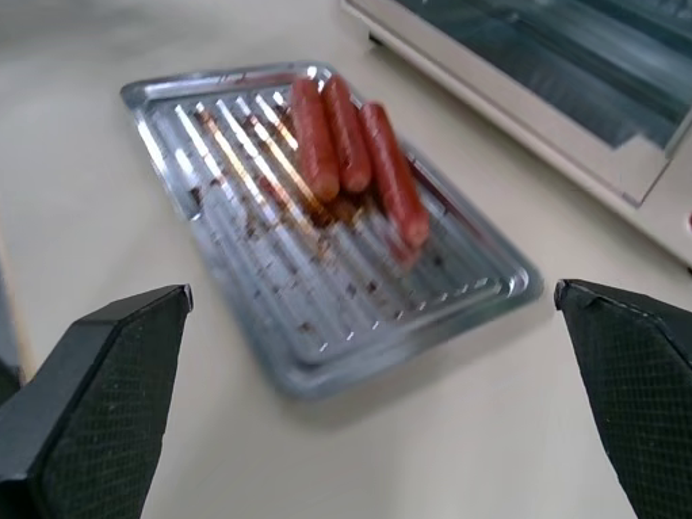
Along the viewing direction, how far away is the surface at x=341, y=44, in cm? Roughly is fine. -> 44
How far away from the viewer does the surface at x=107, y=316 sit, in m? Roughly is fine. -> 0.08
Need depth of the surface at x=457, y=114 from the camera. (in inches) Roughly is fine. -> 15
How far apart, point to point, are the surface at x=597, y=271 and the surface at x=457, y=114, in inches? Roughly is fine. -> 6
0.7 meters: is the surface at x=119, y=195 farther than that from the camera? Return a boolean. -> false
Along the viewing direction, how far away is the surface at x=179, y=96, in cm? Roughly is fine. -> 34
